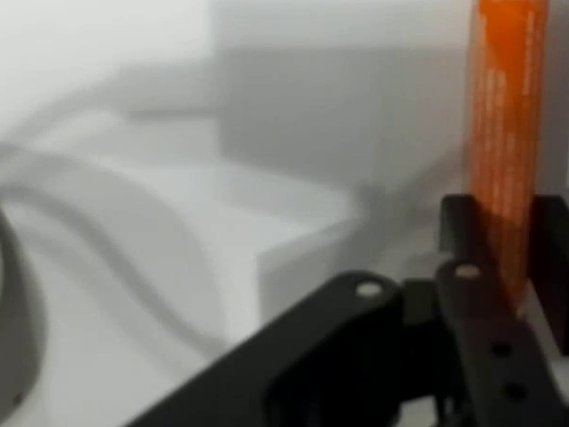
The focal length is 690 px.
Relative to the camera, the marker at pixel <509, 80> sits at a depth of 15.1 cm.
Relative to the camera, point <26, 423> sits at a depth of 22.6 cm.
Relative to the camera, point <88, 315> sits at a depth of 20.9 cm.
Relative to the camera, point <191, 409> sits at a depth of 9.5 cm.
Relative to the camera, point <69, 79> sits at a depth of 18.4 cm.
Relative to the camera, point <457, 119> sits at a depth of 17.5 cm.
